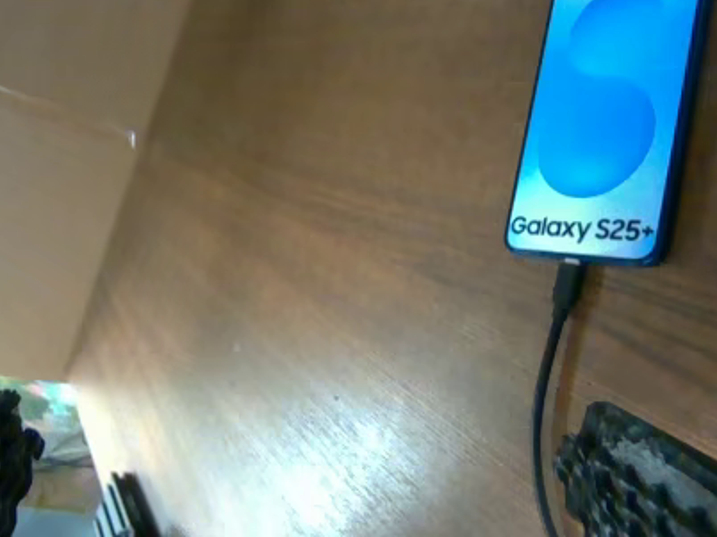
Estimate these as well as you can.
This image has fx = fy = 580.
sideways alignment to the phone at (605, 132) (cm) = right by 13
